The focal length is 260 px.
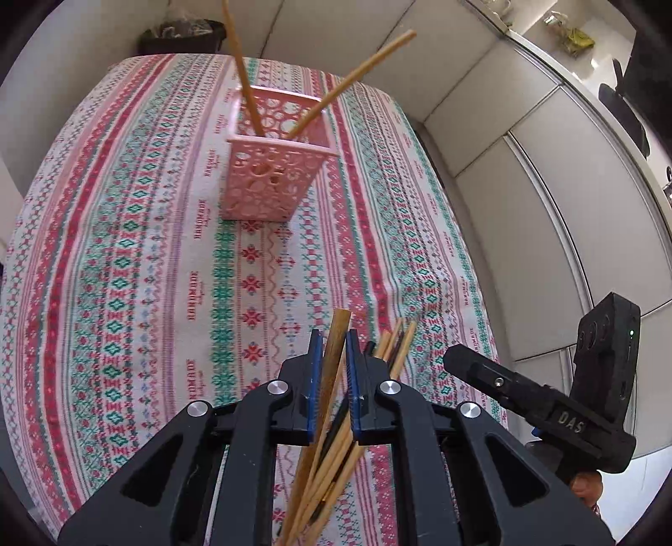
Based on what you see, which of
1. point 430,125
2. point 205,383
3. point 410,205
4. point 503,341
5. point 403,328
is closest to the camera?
point 205,383

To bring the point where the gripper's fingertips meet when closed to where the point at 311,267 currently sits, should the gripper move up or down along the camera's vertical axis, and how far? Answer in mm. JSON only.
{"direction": "up", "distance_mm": 42}

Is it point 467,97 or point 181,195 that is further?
point 467,97

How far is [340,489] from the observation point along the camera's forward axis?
171mm

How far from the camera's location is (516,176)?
680 millimetres

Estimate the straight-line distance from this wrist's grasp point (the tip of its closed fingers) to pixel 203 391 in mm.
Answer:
120

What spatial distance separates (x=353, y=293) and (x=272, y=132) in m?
0.173

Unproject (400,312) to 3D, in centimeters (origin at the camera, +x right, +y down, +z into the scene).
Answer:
(7.0, 4.0, 27.3)

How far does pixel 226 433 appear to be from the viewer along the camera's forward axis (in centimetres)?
6.2

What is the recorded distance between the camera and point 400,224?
0.330 metres

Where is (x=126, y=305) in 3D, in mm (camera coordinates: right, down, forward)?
(-171, 25, 160)

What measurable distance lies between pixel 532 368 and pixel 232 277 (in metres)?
0.882

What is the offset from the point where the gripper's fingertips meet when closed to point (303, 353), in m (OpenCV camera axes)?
(-0.027, 0.031, 0.083)

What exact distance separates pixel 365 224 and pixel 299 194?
11.2 cm

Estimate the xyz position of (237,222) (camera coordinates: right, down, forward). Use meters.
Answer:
(-0.093, -0.051, 0.232)

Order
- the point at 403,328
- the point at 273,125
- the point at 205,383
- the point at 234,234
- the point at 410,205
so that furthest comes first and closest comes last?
the point at 410,205, the point at 403,328, the point at 234,234, the point at 273,125, the point at 205,383

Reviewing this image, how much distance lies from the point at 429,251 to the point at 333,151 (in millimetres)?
215

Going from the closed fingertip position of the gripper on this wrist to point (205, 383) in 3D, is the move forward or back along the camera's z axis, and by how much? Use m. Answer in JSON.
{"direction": "forward", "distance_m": 0.039}

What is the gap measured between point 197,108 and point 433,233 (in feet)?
1.229

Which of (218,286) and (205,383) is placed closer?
(205,383)

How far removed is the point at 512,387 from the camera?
0.376 feet

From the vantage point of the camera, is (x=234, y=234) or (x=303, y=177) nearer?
(x=303, y=177)

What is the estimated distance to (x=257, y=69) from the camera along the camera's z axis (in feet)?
1.100

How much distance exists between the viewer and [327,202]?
0.291m

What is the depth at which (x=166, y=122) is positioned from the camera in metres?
0.229

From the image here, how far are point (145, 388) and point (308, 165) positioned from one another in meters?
0.212

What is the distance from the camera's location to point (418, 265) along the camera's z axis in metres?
0.315
